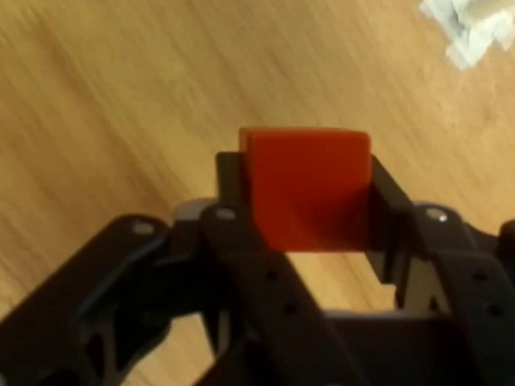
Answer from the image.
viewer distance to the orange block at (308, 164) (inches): 6
